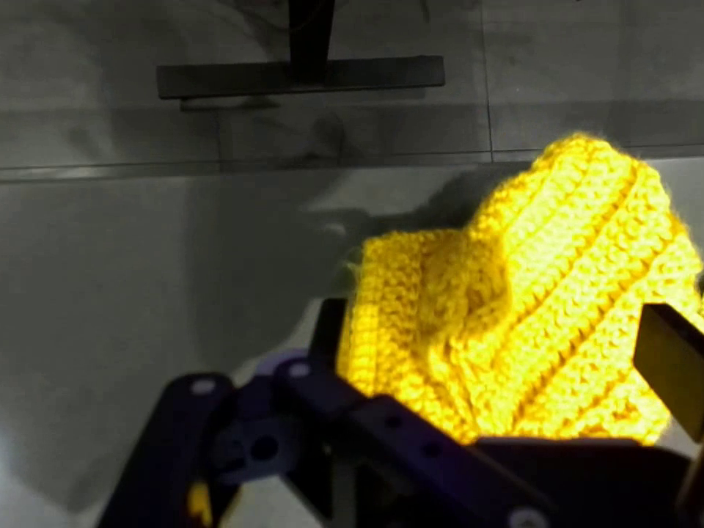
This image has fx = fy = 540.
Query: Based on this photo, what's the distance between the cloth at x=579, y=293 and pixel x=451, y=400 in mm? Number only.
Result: 77
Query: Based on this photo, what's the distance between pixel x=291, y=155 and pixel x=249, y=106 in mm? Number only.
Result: 130
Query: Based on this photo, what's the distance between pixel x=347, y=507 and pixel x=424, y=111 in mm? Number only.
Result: 1167
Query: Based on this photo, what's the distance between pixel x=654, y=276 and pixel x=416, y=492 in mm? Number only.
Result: 191
